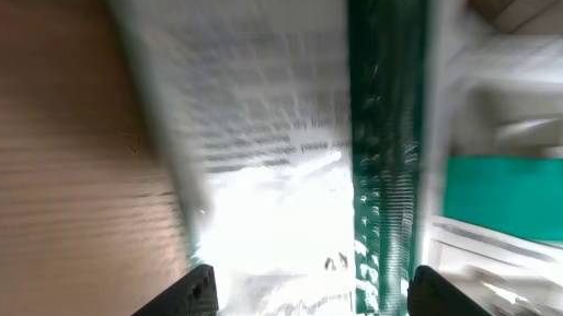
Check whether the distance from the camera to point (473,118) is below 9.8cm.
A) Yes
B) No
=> B
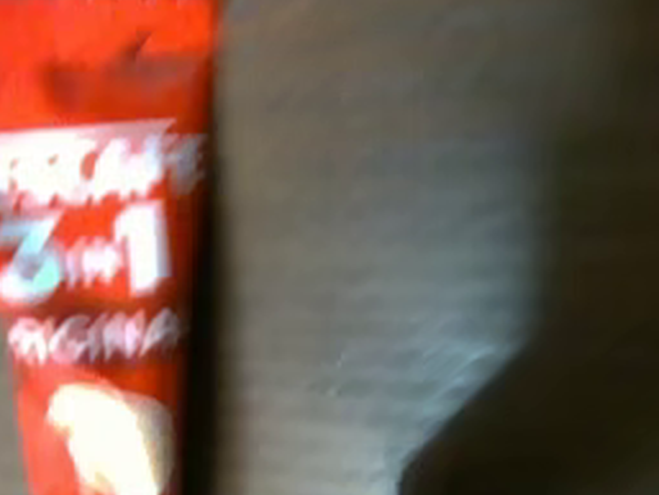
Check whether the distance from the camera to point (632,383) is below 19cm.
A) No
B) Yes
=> B
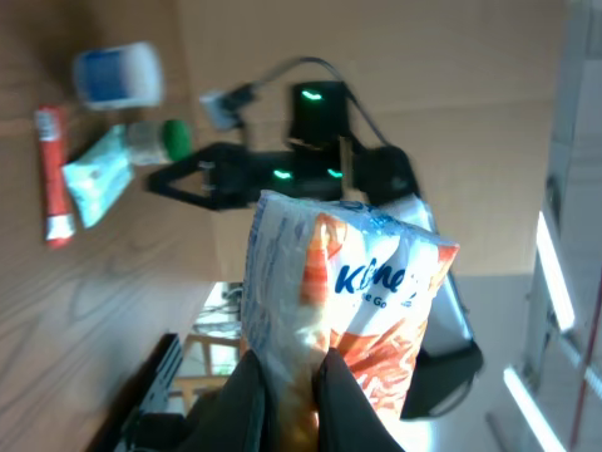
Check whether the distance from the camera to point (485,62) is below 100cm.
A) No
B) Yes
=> B
